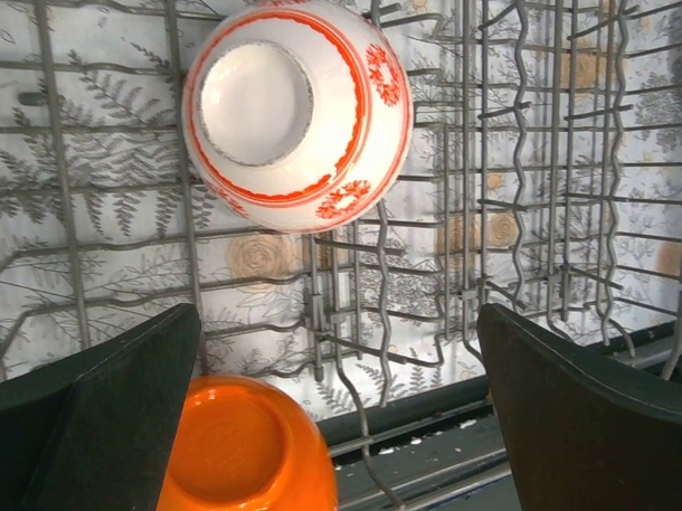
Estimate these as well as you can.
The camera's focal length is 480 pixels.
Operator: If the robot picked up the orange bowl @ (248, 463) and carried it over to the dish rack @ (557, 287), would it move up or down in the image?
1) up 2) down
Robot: 1) up
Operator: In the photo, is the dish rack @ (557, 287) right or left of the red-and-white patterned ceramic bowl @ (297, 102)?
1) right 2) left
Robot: 1) right
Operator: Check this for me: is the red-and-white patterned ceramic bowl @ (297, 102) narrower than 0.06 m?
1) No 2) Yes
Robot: 1) No
